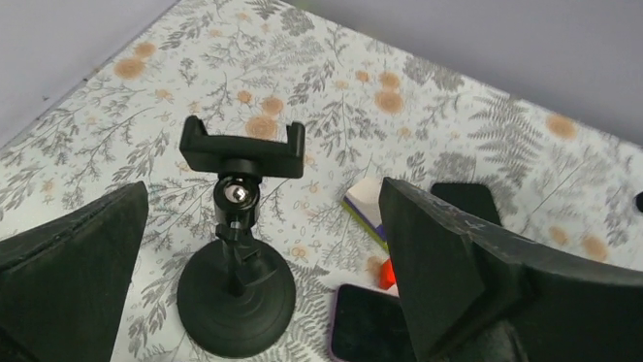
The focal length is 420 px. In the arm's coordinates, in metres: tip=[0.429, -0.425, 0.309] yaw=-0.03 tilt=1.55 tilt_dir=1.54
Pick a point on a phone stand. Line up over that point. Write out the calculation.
Phone stand: pixel (237, 282)
Spot straight below the gripper: (238, 357)
Offset right in the picture ≈ -0.006 m
Offset up in the picture ≈ 0.052 m
Picture right, in the arm's axes = (cos(yaw), sin(yaw)) = (cos(-0.03), sin(-0.03)) = (1.000, -0.030)
Picture up, in the arm's axes = (-sin(yaw), cos(yaw)) = (0.030, 1.000)
Move = offset right × picture right + offset up × picture up = -0.006 × (1.000, -0.030) + 0.052 × (0.030, 1.000) = (-0.004, 0.052) m
Goal = tip + move = (0.429, -0.425) + (-0.004, 0.052) = (0.425, -0.373) m
Length of the move = √((-0.004)² + 0.052²) = 0.052 m
Lined up to begin with (within 0.02 m)? 0.052 ≥ 0.02, so no
